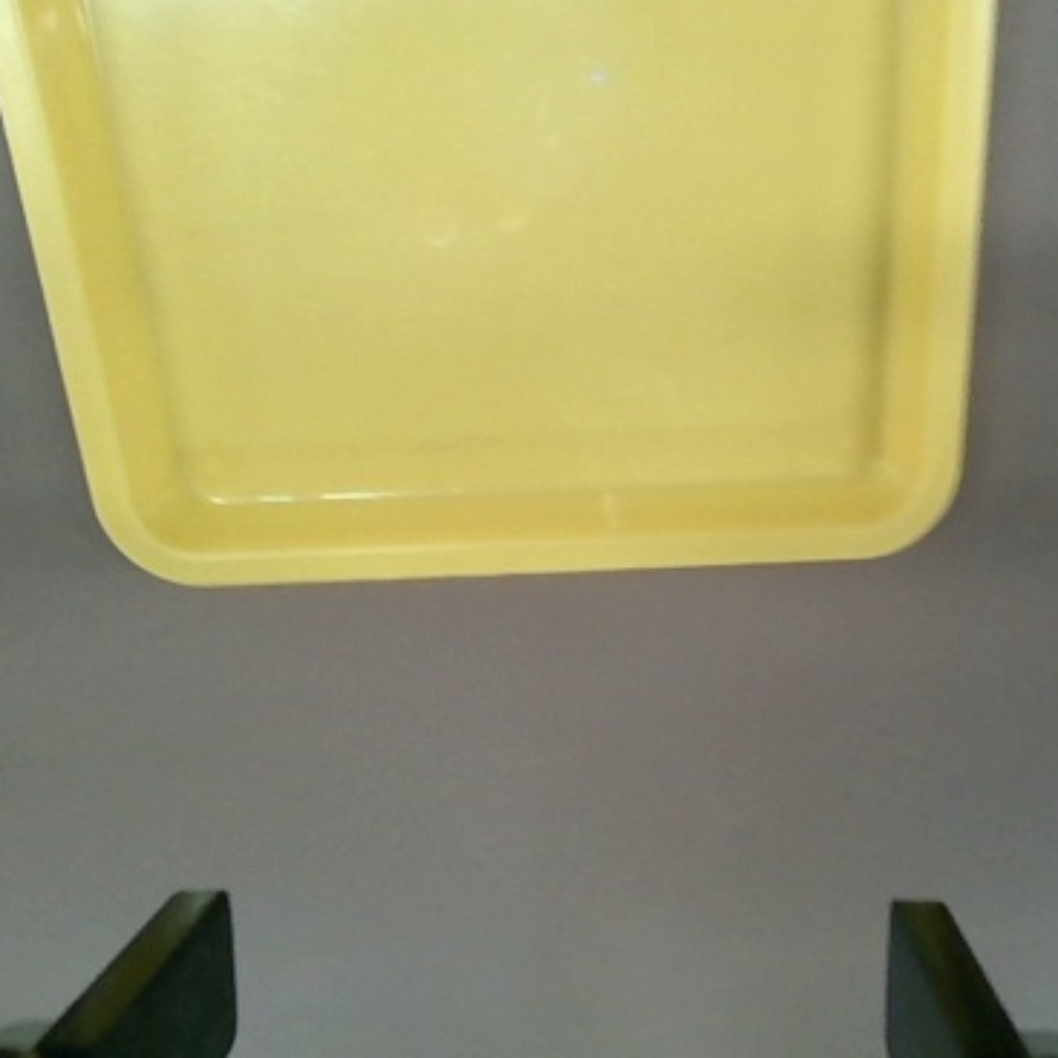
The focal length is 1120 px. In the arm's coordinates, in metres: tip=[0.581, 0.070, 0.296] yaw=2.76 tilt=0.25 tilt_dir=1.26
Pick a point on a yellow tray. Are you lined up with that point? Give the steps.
Yellow tray: pixel (500, 180)
Spot straight below the gripper: (594, 397)
Offset right in the picture ≈ -0.033 m
Offset up in the picture ≈ 0.085 m
Picture right, in the arm's axes = (cos(yaw), sin(yaw)) = (cos(2.76), sin(2.76)) = (-0.928, 0.372)
Picture up, in the arm's axes = (-sin(yaw), cos(yaw)) = (-0.372, -0.928)
Move = offset right × picture right + offset up × picture up = -0.033 × (-0.928, 0.372) + 0.085 × (-0.372, -0.928) = (-0.001, -0.091) m
Target = tip + move = (0.581, 0.070) + (-0.001, -0.091) = (0.580, -0.021) m
Length of the move = √((-0.001)² + (-0.091)²) = 0.091 m
Lined up (within 0.02 m)? 0.091 ≥ 0.02, so no
